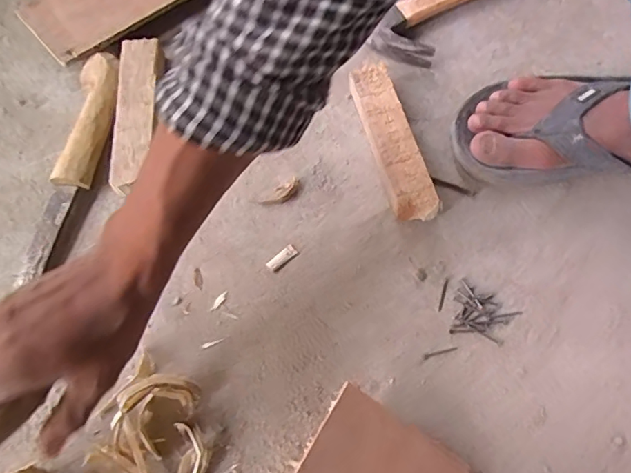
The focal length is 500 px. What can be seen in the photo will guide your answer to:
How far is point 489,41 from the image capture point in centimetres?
55.6

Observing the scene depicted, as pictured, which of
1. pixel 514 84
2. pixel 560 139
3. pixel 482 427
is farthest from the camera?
pixel 514 84

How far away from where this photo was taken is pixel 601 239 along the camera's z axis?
0.474 metres

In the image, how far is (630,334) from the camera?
43.9 centimetres

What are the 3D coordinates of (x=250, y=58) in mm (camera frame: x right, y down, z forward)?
(-35, -97, 274)

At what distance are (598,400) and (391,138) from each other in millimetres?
286

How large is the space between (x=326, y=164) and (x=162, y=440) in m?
0.286

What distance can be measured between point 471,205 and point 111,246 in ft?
1.066

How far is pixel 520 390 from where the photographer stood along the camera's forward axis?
1.384 feet

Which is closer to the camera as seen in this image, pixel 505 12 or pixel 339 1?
pixel 339 1

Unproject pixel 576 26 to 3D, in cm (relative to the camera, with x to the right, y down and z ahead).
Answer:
(28.9, -23.3, 55.9)

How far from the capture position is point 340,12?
26.5 centimetres

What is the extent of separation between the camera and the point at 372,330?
439mm

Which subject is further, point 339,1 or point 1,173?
point 1,173

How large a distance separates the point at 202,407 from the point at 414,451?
174 mm

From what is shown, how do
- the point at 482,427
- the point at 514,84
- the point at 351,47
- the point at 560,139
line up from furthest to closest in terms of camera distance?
1. the point at 514,84
2. the point at 560,139
3. the point at 482,427
4. the point at 351,47

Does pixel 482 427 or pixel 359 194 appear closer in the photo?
pixel 482 427

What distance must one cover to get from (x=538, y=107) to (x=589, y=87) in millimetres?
47

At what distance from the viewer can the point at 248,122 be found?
0.292 m

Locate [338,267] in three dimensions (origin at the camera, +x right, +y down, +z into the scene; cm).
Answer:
(2.1, 2.9, 46.1)

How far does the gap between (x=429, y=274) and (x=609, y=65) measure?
12.49 inches

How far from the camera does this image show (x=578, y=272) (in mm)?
458

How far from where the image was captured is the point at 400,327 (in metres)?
0.441
